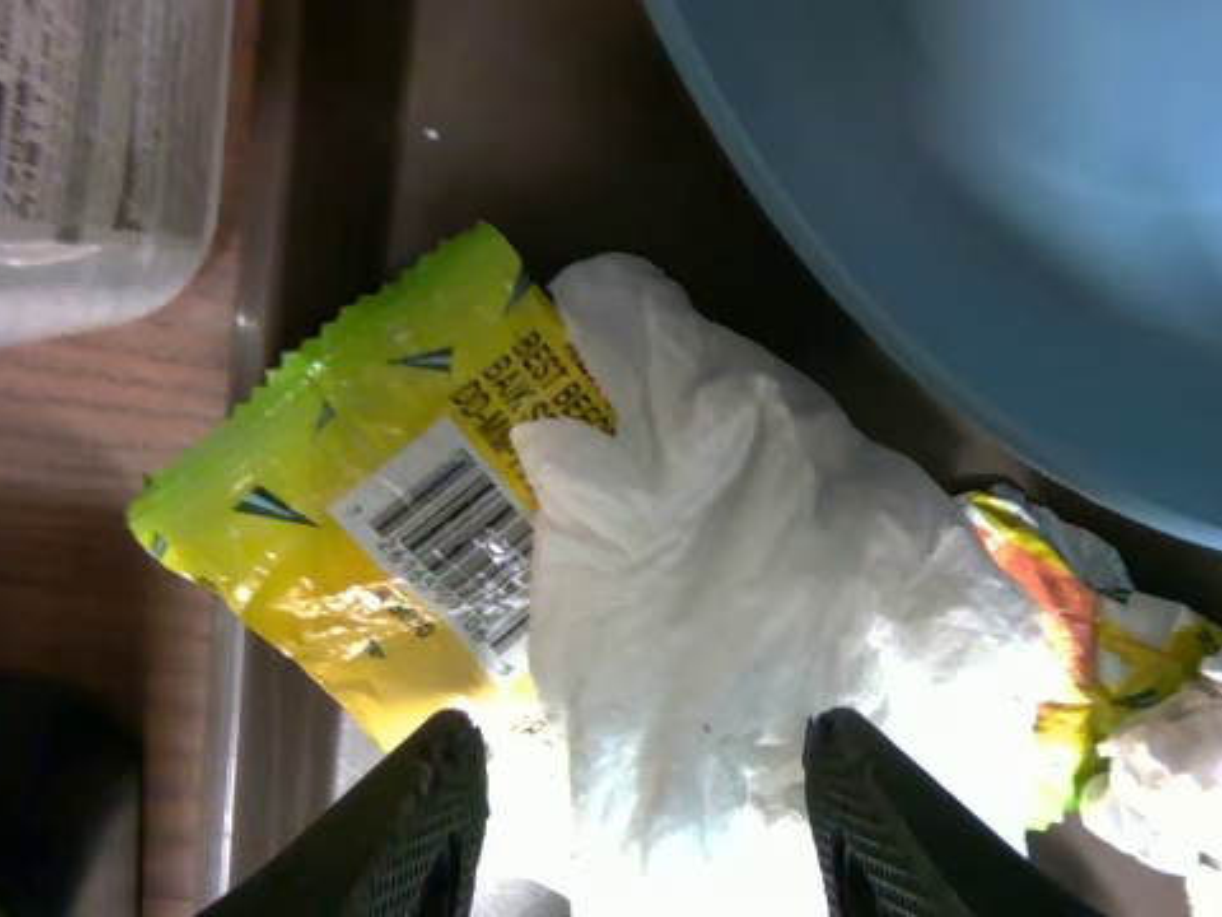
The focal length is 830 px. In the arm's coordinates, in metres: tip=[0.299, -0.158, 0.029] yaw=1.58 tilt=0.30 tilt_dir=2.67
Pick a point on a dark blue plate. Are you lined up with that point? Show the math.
Dark blue plate: at (1090, 233)
Where the gripper would land: (629, 753)
Error right in the picture ~ 0.074 m
Error up in the picture ~ 0.061 m
Picture right, in the arm's axes = (cos(yaw), sin(yaw)) = (cos(1.58), sin(1.58)) = (-0.009, 1.000)
Picture up, in the arm's axes = (-sin(yaw), cos(yaw)) = (-1.000, -0.009)
Move = error right * picture right + error up * picture up = 0.074 * (-0.009, 1.000) + 0.061 * (-1.000, -0.009) = (-0.062, 0.073) m
Target = tip + move = (0.299, -0.158) + (-0.062, 0.073) = (0.237, -0.085) m
Distance to move = sqrt((-0.062)**2 + 0.073**2) = 0.096 m
Lined up (within 0.02 m)? 0.096 >= 0.02, so no
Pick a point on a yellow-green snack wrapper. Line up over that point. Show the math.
Yellow-green snack wrapper: at (365, 485)
Where the gripper would land: (629, 753)
Error right in the picture ~ -0.030 m
Error up in the picture ~ 0.030 m
Picture right, in the arm's axes = (cos(yaw), sin(yaw)) = (cos(1.58), sin(1.58)) = (-0.009, 1.000)
Picture up, in the arm's axes = (-sin(yaw), cos(yaw)) = (-1.000, -0.009)
Move = error right * picture right + error up * picture up = -0.030 * (-0.009, 1.000) + 0.030 * (-1.000, -0.009) = (-0.030, -0.030) m
Target = tip + move = (0.299, -0.158) + (-0.030, -0.030) = (0.269, -0.188) m
Distance to move = sqrt((-0.030)**2 + (-0.030)**2) = 0.042 m
Lined up before the move (within 0.02 m)? 0.042 >= 0.02, so no
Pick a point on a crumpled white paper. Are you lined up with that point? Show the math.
Crumpled white paper: at (709, 561)
Where the gripper would land: (629, 753)
Error right in the picture ~ 0.009 m
Error up in the picture ~ 0.022 m
Picture right, in the arm's axes = (cos(yaw), sin(yaw)) = (cos(1.58), sin(1.58)) = (-0.009, 1.000)
Picture up, in the arm's axes = (-sin(yaw), cos(yaw)) = (-1.000, -0.009)
Move = error right * picture right + error up * picture up = 0.009 * (-0.009, 1.000) + 0.022 * (-1.000, -0.009) = (-0.022, 0.009) m
Target = tip + move = (0.299, -0.158) + (-0.022, 0.009) = (0.277, -0.149) m
Distance to move = sqrt((-0.022)**2 + 0.009**2) = 0.024 m
Lined up (within 0.02 m)? 0.024 >= 0.02, so no
